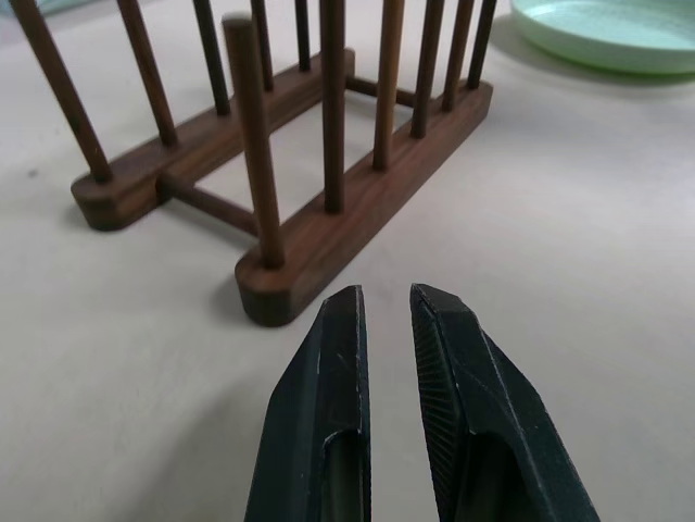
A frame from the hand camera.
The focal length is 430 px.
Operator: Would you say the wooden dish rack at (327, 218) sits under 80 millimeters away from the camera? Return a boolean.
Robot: false
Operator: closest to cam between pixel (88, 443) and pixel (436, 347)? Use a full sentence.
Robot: Of pixel (88, 443) and pixel (436, 347), the lower depth value goes to pixel (436, 347).
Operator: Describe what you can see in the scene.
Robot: A dark brown wooden rack with upright pegs stands on a white surface. Part of a pale green dish is visible at the top right, and the two black fingers of my gripper reach in from the bottom of the view.
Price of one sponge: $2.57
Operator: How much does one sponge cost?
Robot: One sponge costs $2.57.
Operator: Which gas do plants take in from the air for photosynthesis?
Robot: Carbon dioxide
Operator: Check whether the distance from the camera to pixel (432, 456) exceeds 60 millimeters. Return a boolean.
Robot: true
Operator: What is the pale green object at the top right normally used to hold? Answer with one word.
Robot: Food
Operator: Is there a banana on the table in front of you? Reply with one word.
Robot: No
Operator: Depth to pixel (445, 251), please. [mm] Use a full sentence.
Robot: The camera sees pixel (445, 251) at a depth of 191 millimeters.
